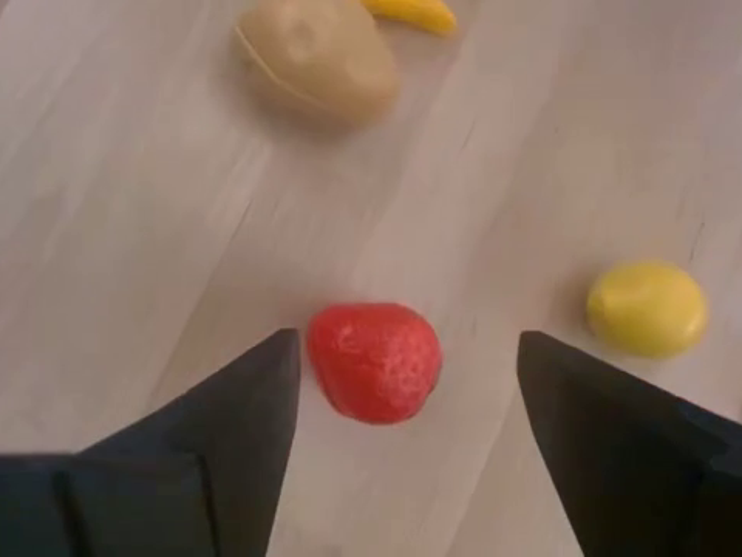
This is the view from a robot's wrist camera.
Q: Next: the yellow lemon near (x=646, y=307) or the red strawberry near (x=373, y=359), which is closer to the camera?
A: The red strawberry is closest.
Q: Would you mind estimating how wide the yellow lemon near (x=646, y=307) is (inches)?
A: Maybe 2.0 inches.
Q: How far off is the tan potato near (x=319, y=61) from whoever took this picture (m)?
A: 0.153 metres or so.
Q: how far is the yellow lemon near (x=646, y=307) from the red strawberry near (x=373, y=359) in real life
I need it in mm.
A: It comes to 123 millimetres.
